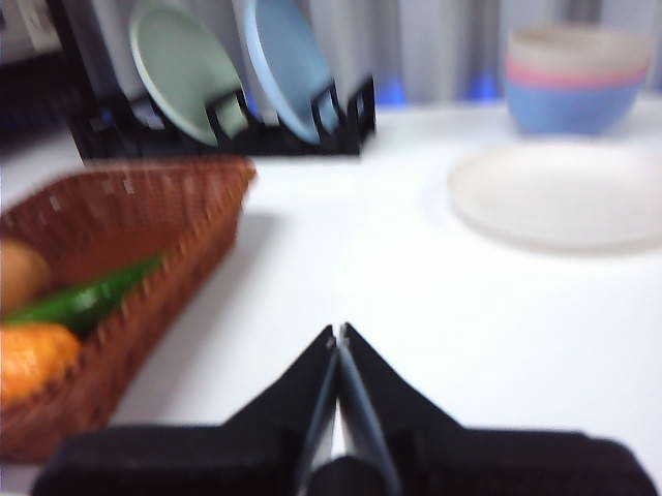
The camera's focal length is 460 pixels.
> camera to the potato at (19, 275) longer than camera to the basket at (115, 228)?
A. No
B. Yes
A
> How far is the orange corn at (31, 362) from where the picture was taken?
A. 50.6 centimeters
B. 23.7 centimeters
B
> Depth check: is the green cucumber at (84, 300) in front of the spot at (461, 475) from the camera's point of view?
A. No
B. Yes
A
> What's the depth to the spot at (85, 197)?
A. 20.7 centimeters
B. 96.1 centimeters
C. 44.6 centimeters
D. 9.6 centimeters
C
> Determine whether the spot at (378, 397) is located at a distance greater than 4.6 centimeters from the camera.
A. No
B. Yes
B
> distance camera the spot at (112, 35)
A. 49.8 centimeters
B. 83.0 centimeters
B
